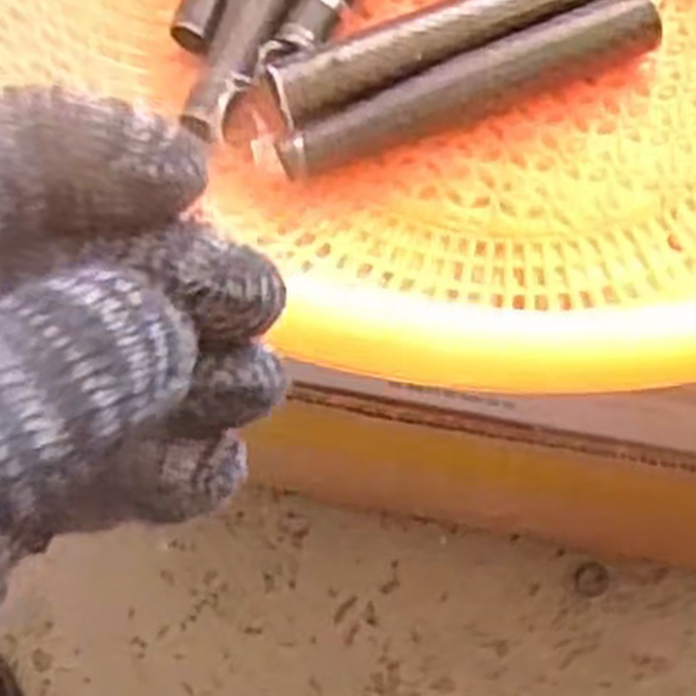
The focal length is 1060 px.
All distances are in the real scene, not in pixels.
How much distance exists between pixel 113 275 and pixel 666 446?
1.103ft

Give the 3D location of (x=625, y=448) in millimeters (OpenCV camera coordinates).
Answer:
(120, 43, 442)

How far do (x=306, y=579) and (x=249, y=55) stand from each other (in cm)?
35.2

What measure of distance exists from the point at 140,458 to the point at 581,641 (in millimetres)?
484

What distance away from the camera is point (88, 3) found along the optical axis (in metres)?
0.42

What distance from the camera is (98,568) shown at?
673mm

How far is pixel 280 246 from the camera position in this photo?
40.1 cm

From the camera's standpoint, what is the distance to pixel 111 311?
0.469 ft

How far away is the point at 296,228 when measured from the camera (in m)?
0.40

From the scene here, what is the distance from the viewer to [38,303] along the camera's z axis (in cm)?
14.3

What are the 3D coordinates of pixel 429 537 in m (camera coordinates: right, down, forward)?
(0.051, 0.119, 0.652)

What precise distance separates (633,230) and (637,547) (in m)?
0.29

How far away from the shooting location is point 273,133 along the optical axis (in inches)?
15.98

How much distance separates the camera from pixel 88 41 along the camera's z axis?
0.41 metres

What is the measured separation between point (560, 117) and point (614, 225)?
4.7cm

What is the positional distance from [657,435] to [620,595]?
221 mm

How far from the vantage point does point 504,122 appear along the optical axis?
40.9 centimetres

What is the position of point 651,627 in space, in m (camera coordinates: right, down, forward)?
(0.185, 0.170, 0.613)
